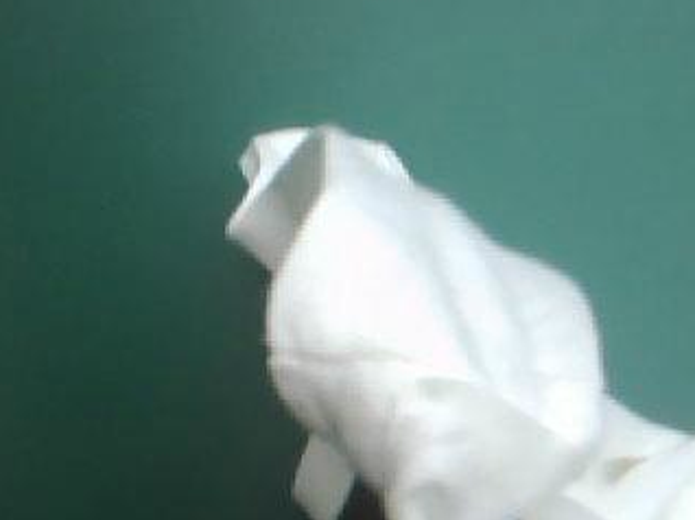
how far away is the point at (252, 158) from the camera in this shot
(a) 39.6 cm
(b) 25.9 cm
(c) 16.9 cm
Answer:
b
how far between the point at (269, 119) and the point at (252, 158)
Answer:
1.2 cm.
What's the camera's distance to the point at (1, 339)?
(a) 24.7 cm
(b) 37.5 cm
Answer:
a
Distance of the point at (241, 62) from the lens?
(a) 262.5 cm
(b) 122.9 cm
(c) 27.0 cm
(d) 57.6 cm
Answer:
c
